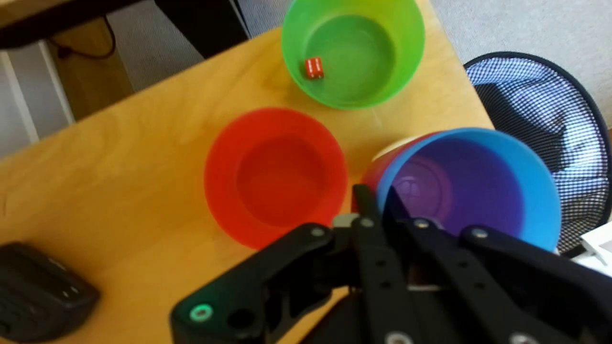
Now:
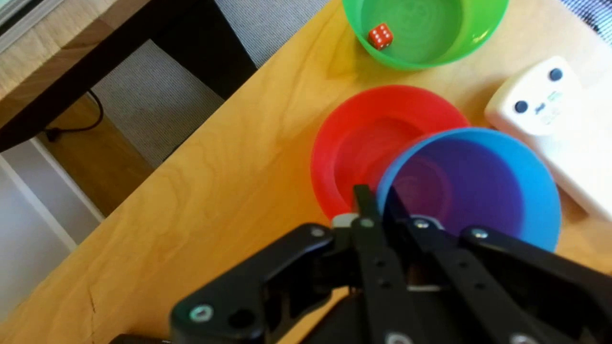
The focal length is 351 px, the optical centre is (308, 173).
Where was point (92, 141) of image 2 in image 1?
[97, 70]
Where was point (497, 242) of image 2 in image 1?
on the gripper
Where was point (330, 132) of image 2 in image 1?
[238, 131]
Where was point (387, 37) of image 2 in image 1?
[318, 70]
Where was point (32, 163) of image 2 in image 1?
[34, 70]
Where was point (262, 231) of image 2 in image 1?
[164, 195]
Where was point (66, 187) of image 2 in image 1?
[58, 104]
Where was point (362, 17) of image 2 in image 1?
[308, 46]
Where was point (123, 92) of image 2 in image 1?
[140, 35]
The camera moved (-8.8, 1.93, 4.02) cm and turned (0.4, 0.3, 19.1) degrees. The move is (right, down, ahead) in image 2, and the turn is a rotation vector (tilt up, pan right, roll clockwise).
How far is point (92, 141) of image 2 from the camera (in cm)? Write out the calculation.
Same point in image 1: (97, 70)
Lens distortion: small
Corrected for the turn = (97, 70) rotated by (-0.4, -0.3, -19.1) degrees = (73, 147)
Parallax in x = 73 - 92 = -19 px
Pixels from centre = 73 - 308 = -235 px
Depth = (focal length * move right - pixels from centre * move ahead) / parallax = (351 * (-8.8) - (-235) * 4.02) / (-19) = (-3088.8 - (-944.7)) / (-19) = -2144.1 / (-19) = 112.8 cm
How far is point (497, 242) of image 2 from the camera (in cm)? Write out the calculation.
Same point in image 1: it moves with the camera, so can't triangulate
Depth by eye: about 11.4 cm
